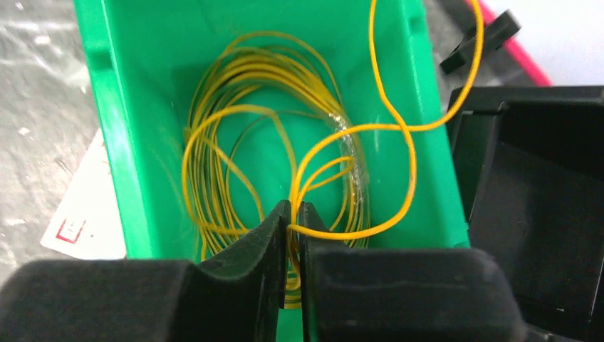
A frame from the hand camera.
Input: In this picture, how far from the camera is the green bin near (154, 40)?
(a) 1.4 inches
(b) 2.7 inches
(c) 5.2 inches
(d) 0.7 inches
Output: c
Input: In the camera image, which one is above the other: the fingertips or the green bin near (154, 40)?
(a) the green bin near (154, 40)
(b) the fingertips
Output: a
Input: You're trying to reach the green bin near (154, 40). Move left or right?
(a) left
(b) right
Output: a
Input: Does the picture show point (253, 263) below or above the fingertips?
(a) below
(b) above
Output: a
